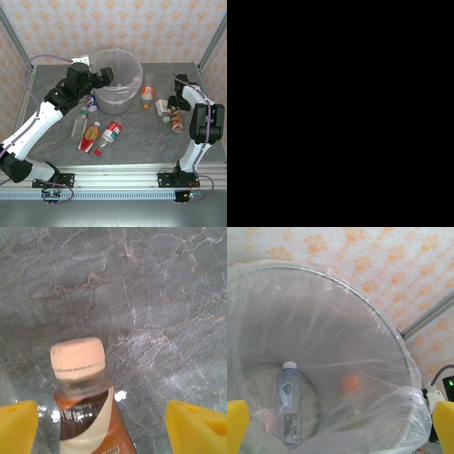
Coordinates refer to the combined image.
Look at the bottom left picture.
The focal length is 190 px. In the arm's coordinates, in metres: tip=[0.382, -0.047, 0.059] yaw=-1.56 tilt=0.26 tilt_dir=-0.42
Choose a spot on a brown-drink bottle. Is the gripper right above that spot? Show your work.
Brown-drink bottle: pixel (89, 435)
Spot straight below the gripper: (99, 400)
Gap right in the image ≈ -0.006 m
Gap up in the image ≈ -0.019 m
Image right, in the arm's axes = (cos(yaw), sin(yaw)) = (cos(-1.56), sin(-1.56)) = (0.011, -1.000)
Image up, in the arm's axes = (-sin(yaw), cos(yaw)) = (1.000, 0.011)
Move = gap right * image right + gap up * image up = -0.006 * (0.011, -1.000) + (-0.019) * (1.000, 0.011) = (-0.019, 0.006) m
New position = tip + move = (0.382, -0.047) + (-0.019, 0.006) = (0.363, -0.041) m
Distance to move = sqrt((-0.019)^2 + 0.006^2) = 0.01992 m
Lined up (within 0.02 m)? 0.01992 < 0.02, so yes
